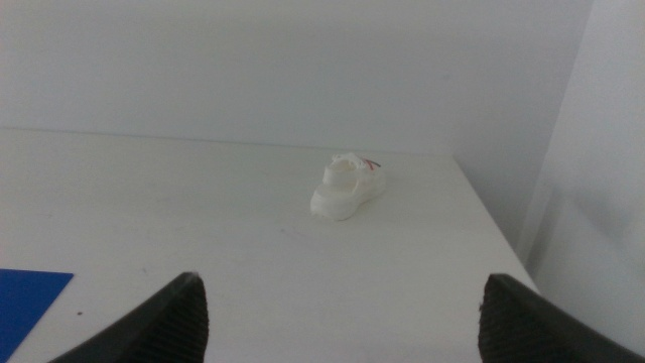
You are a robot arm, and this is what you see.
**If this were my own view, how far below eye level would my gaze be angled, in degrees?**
~26°

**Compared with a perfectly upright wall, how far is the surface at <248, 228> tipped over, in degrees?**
~90°

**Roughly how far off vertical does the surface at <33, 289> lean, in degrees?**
~89°

